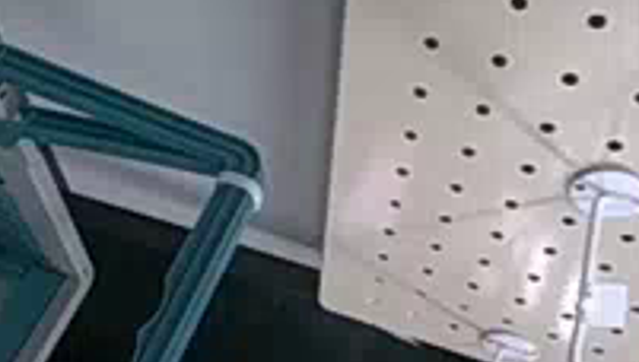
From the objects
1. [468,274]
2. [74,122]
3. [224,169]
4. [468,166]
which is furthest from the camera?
[468,274]

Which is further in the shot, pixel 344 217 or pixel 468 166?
pixel 344 217

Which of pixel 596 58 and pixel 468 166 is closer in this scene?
pixel 596 58

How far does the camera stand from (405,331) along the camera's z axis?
1.671 feet

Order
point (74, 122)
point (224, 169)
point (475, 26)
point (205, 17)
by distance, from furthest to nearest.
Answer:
point (205, 17), point (475, 26), point (74, 122), point (224, 169)

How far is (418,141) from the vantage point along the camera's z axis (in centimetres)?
35.2

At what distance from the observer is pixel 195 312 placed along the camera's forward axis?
0.206 metres

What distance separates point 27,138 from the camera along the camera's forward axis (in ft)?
0.907

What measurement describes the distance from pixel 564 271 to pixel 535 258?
0.017 m

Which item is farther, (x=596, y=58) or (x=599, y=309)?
(x=599, y=309)

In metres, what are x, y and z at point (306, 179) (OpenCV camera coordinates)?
(-0.009, 0.000, 0.470)

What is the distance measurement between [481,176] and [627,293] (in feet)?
0.370

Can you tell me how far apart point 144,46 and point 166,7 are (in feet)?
0.134

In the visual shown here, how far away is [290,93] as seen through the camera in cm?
41.3

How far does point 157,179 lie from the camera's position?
21.37 inches

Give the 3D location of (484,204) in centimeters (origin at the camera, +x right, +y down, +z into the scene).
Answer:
(8.6, 1.3, 37.0)

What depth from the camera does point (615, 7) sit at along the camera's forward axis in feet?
0.868

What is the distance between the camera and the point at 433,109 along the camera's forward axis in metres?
0.332

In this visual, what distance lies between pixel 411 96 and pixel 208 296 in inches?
6.35

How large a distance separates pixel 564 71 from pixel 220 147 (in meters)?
0.145

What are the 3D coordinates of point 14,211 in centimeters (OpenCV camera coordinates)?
(-15.1, 1.5, 33.2)

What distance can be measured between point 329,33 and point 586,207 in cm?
15.5

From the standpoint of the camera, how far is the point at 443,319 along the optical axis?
0.476m
